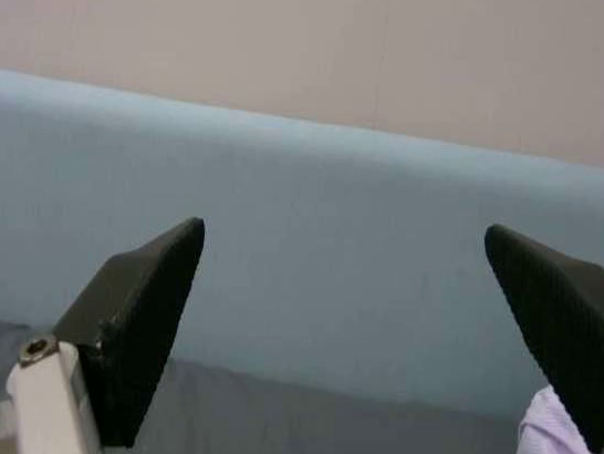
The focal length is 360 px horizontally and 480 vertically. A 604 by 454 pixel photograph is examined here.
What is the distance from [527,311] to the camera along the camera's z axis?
0.102 m

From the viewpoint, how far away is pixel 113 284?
0.292ft

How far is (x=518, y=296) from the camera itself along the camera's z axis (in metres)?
0.106

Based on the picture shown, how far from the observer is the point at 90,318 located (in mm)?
79

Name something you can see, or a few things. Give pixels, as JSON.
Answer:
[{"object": "light blue backrest", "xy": [329, 256]}]

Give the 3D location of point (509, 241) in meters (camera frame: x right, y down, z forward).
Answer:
(0.066, 0.004, 0.111)

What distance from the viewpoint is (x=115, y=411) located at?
77mm

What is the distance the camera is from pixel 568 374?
0.286 ft

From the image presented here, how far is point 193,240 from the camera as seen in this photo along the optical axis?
118 millimetres

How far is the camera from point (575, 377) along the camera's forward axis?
3.34 inches
